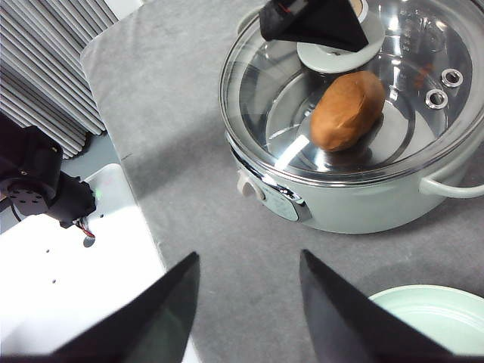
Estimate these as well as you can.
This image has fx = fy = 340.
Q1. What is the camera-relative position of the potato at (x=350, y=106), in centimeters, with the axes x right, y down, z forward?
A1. (9.8, -7.2, 33.1)

